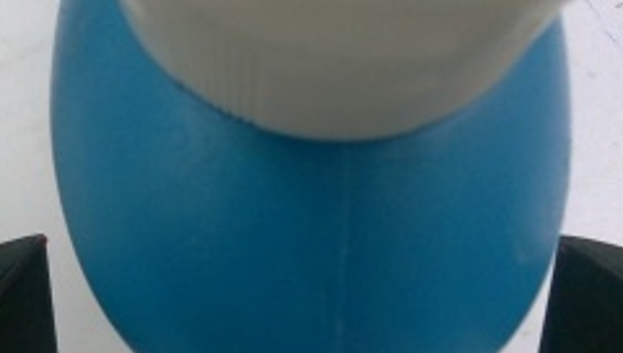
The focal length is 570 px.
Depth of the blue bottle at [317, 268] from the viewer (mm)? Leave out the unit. 43
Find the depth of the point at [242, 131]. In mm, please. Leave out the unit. 40
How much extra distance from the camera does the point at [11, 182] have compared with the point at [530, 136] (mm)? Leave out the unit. 164
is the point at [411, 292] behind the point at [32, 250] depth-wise nope
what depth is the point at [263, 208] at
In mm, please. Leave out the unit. 41
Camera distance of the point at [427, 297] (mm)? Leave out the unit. 46
